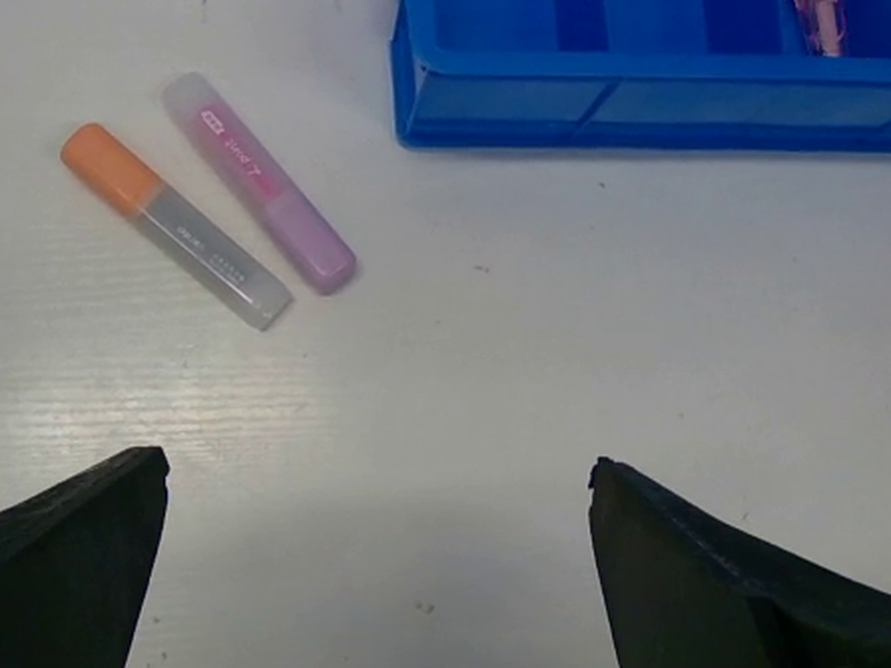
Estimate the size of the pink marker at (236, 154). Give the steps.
True size ≈ 12.1 cm
Edges: (176, 82), (344, 284)
Apparent size = √((344 − 176)² + (284 − 82)²) = 263 px
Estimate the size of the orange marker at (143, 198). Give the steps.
True size ≈ 11.7 cm
Edges: (71, 136), (278, 314)
Apparent size = √((278 − 71)² + (314 − 136)²) = 273 px
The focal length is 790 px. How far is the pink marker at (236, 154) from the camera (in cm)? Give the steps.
Distance from the camera = focal length × true size / apparent size = 790 × 12.1 / 263 = 36.3 cm
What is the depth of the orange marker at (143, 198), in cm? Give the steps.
Distance from the camera = focal length × true size / apparent size = 790 × 11.7 / 273 = 33.9 cm
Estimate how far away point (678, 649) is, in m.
0.100
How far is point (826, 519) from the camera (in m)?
0.389
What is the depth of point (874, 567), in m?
0.390
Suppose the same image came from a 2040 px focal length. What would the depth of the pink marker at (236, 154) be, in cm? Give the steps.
Distance from the camera = focal length × true size / apparent size = 2040 × 12.1 / 263 = 93.9 cm
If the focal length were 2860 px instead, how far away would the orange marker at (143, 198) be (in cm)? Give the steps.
Distance from the camera = focal length × true size / apparent size = 2860 × 11.7 / 273 = 122.6 cm
